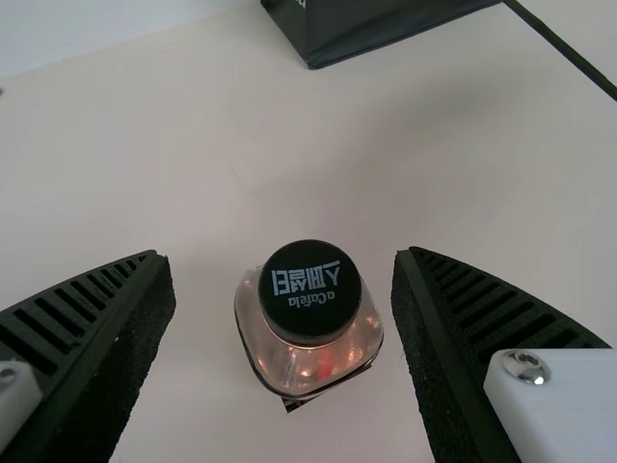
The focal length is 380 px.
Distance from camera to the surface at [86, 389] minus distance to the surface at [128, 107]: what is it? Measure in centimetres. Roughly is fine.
about -32 cm
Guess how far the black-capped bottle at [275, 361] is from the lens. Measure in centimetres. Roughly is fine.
about 16 cm
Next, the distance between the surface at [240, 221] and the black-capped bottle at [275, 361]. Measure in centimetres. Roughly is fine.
about 19 cm
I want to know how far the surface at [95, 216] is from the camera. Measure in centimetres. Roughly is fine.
about 33 cm
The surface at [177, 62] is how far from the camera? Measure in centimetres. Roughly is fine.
about 42 cm
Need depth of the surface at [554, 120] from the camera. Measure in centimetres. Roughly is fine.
about 40 cm
